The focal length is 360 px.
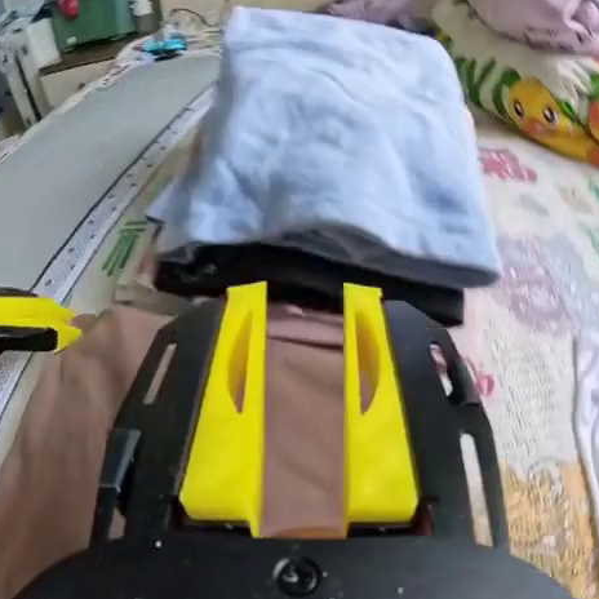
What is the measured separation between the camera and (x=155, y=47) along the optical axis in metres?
1.348

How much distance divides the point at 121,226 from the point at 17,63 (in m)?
2.040

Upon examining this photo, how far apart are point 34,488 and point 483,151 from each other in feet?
2.802

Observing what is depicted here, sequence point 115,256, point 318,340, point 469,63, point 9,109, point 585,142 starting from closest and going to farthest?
point 318,340 → point 115,256 → point 585,142 → point 469,63 → point 9,109

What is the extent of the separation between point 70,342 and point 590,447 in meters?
0.507

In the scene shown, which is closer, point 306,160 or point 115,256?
point 306,160

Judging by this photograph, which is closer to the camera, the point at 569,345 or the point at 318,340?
the point at 318,340

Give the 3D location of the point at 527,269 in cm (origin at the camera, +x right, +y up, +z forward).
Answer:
(30.9, 4.0, 43.5)

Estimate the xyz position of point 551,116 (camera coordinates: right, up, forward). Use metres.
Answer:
(0.540, 0.388, 0.607)

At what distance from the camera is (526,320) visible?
38.0 cm

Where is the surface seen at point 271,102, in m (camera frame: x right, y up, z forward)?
(-0.027, 0.191, 0.324)

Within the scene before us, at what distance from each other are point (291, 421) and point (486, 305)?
289 mm

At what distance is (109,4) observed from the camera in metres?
1.384

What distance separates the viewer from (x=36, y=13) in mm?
1325

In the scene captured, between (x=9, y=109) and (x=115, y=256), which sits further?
(x=9, y=109)

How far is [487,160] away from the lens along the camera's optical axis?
0.624 m

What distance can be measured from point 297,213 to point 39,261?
1.377 feet

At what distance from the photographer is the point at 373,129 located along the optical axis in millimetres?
316

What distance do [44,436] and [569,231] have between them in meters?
0.728

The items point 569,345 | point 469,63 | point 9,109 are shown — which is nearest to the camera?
point 569,345

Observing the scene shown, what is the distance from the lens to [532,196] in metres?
0.548

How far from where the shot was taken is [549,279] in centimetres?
42.1

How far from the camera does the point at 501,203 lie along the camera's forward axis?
53.4 cm
